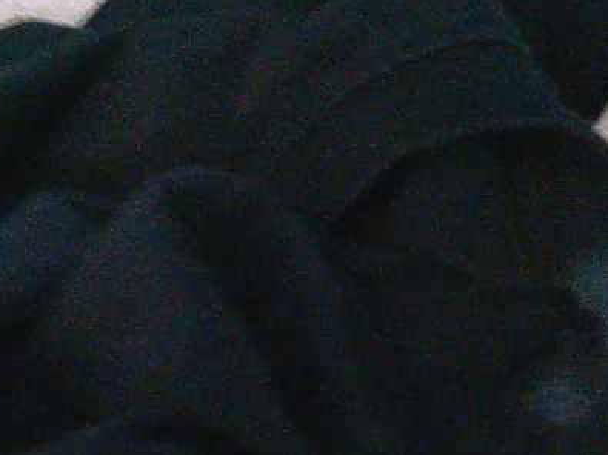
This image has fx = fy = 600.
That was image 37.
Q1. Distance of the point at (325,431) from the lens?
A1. I'd estimate 14 centimetres.

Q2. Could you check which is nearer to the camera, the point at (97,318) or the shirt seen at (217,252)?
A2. Closer: the point at (97,318)

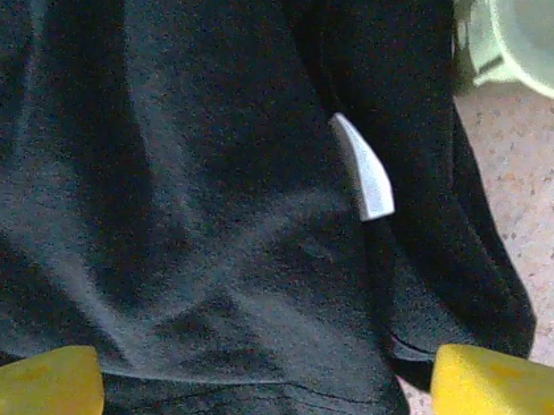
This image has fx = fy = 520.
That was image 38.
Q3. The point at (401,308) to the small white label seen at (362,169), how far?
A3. I get 4 centimetres.

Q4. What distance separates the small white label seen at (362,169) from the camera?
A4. Looks like 15 centimetres.

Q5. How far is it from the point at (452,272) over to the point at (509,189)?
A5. They're about 6 centimetres apart.

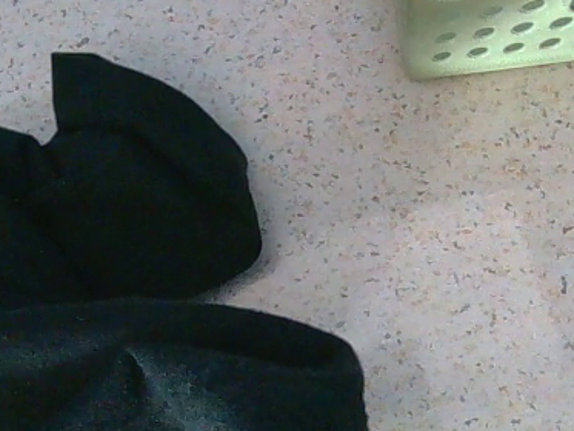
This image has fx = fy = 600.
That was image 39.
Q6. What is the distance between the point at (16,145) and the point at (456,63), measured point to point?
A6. Looks like 19 centimetres.

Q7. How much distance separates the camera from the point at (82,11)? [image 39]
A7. Maybe 32 centimetres.

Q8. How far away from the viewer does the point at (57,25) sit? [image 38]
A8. It's 16 centimetres away.

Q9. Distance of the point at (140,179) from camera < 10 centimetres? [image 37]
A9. no

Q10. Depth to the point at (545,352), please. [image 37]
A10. I'd estimate 17 centimetres.

